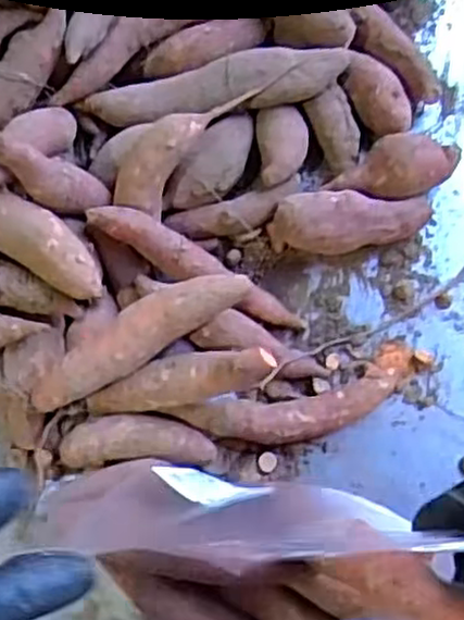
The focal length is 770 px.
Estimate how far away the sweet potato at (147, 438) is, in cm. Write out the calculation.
Edges: (59, 449), (214, 444)
Real size ≈ 9.3 cm
Size in the image = sqrt((214 - 59)^2 + (449 - 444)^2) = 155 px
Distance = focal length * real size / size in the image = 770 * 9.3 / 155 = 46.2 cm
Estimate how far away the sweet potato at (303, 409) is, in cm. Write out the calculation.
Edges: (201, 431), (432, 358)
Real size ≈ 14.5 cm
Size in the image = sqrt((432 - 201)^2 + (431 - 358)^2) = 242 px
Distance = focal length * real size / size in the image = 770 * 14.5 / 242 = 46.1 cm
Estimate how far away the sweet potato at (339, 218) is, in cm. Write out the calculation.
Edges: (266, 225), (429, 218)
Real size ≈ 10.2 cm
Size in the image = sqrt((429 - 266)^2 + (225 - 218)^2) = 163 px
Distance = focal length * real size / size in the image = 770 * 10.2 / 163 = 48.2 cm
